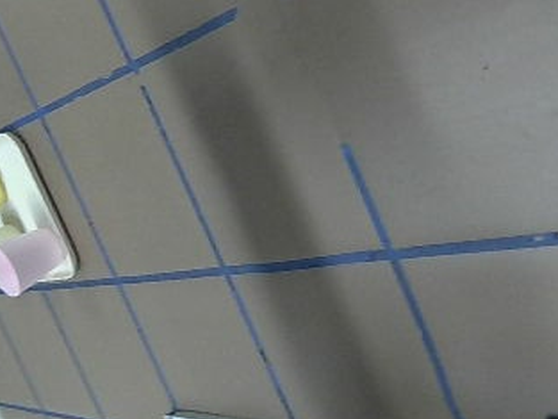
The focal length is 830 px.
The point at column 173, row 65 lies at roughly 800 millimetres from the camera.
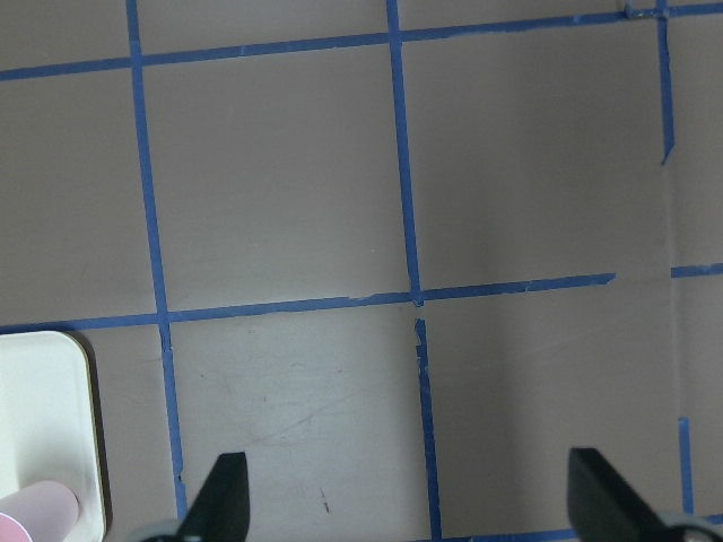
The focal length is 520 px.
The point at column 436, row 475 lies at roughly 498 millimetres from the camera.
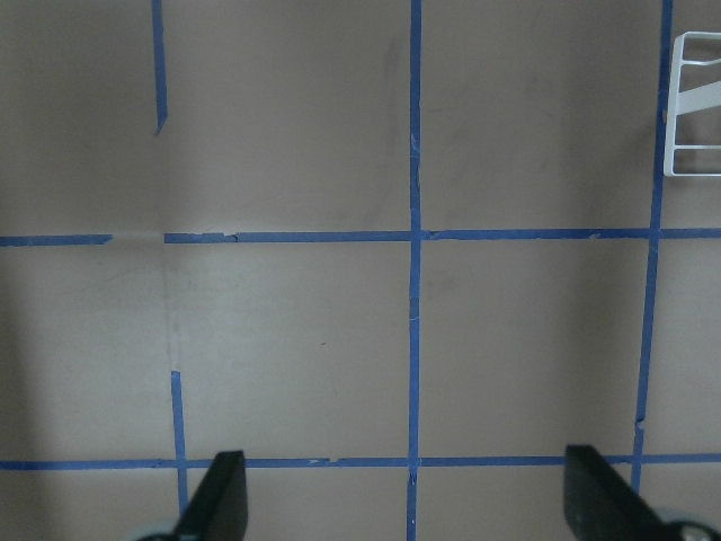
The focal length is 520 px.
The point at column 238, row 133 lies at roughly 505 millimetres from the camera.
